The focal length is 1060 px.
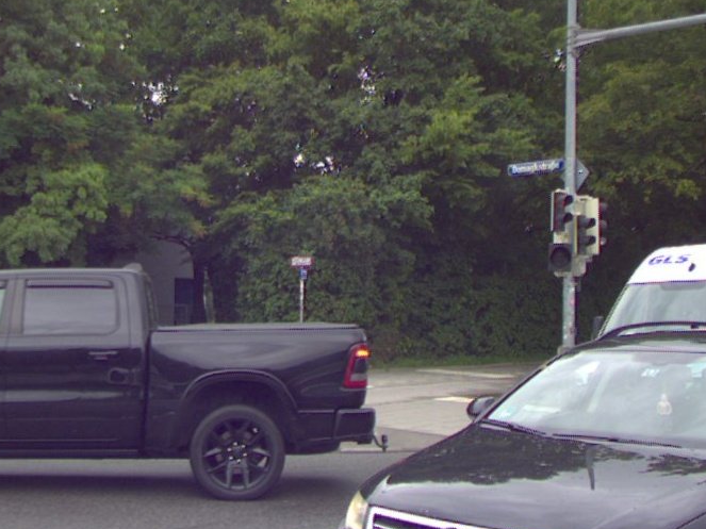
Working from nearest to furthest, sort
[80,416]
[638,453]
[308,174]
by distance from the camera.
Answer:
[638,453], [80,416], [308,174]

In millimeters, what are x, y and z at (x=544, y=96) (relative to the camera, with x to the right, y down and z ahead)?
(5232, -4519, 31391)

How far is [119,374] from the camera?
863 centimetres

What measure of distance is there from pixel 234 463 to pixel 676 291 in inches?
325

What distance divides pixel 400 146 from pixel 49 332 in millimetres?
16990

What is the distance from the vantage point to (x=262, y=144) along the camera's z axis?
88.0 feet

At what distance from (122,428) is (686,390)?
456 centimetres

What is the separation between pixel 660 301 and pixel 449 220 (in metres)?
12.5

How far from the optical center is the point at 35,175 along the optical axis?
76.5 feet

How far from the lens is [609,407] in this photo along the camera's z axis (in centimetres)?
630

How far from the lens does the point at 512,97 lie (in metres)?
27.5

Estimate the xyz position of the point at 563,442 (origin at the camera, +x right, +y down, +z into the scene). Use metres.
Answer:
(0.92, 0.77, 4.91)

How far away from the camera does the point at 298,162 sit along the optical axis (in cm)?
2915

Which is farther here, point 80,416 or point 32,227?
point 32,227

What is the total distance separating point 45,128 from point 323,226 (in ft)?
21.6

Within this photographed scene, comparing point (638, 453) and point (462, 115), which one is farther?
point (462, 115)

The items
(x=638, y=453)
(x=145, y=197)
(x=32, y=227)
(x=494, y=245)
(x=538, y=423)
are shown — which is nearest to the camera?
(x=638, y=453)

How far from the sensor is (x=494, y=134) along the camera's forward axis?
2600 cm

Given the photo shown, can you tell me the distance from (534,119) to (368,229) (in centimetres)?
588

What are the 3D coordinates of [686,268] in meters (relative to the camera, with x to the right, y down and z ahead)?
(4.08, 0.07, 14.14)

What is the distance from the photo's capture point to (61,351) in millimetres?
8682

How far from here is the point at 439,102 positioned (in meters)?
26.0
